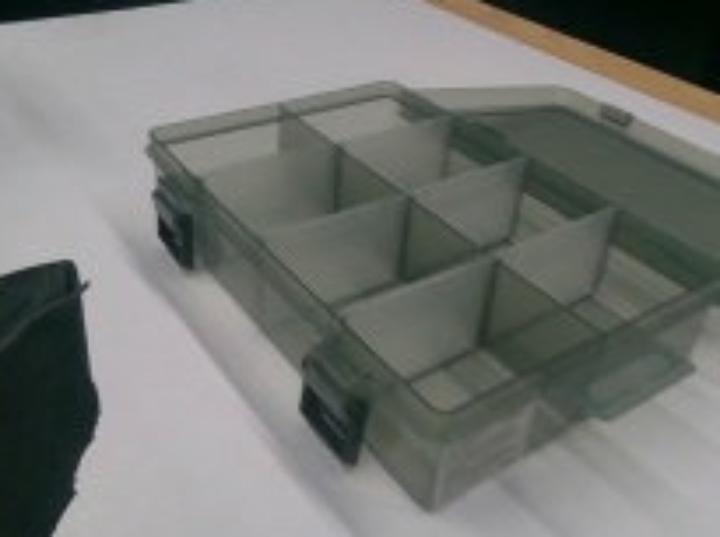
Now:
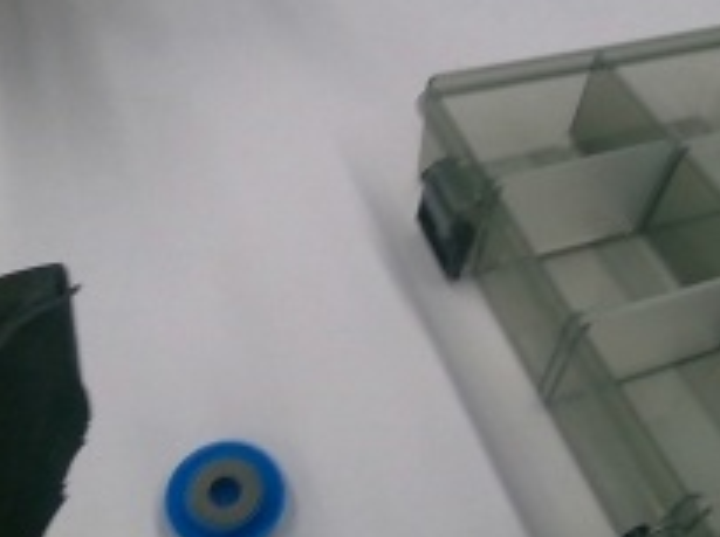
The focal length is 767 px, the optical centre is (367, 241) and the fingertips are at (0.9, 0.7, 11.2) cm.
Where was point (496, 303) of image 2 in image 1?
[230, 285]
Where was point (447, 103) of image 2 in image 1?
[170, 148]
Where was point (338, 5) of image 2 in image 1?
[94, 122]
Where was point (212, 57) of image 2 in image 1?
out of view
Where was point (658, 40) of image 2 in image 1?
[326, 95]
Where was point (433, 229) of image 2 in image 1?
[170, 237]
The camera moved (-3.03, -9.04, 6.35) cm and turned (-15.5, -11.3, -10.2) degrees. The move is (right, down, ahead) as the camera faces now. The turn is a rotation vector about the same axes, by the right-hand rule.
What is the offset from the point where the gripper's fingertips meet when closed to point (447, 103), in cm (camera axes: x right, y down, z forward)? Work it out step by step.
Same point in image 1: (170, 148)
Lens distortion: small
With the camera's turn undone = (170, 148) rotated by (15.5, 11.3, 10.2) degrees = (356, -91)
Shift in y = -91 - 103 = -194 px
Pixels from centre = -91 - 241 = -332 px
Depth = (focal length · move down - pixels from centre · move ahead) / shift = (767 · (-9.04) - (-332) · 6.35) / (-194) = (-6933.68 - (-2108.2)) / (-194) = -4825.48 / (-194) = 24.9 cm
Right of the camera = (x - centre x) · depth / focal length = (447 - 367) · 24.9 / 767 = 2.6 cm
Down from the camera = (y - centre y) · depth / focal length = (103 - 241) · 24.9 / 767 = -4.5 cm
From the fingertips = (right, down, depth) - fingertips = (2.6, -4.5, 24.9) - (0.9, 0.7, 11.2) = (1.7, -5.2, 13.7) cm
Would the fingertips close on that exact spot? no
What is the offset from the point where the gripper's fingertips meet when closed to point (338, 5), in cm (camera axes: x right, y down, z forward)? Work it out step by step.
Same point in image 1: (94, 122)
Lens distortion: small
With the camera's turn undone = (94, 122) rotated by (15.5, 11.3, 10.2) degrees = (284, -130)
Shift in y = -130 - 5 = -135 px
Pixels from centre = -130 - 241 = -371 px
Depth = (focal length · move down - pixels from centre · move ahead) / shift = (767 · (-9.04) - (-371) · 6.35) / (-135) = (-6933.68 - (-2355.85)) / (-135) = -4577.83 / (-135) = 33.9 cm
Right of the camera = (x - centre x) · depth / focal length = (338 - 367) · 33.9 / 767 = -1.3 cm
Down from the camera = (y - centre y) · depth / focal length = (5 - 241) · 33.9 / 767 = -10.4 cm
From the fingertips = (right, down, depth) - fingertips = (-1.3, -10.4, 33.9) - (0.9, 0.7, 11.2) = (-2.2, -11.1, 22.7) cm
Would the fingertips close on that exact spot? no
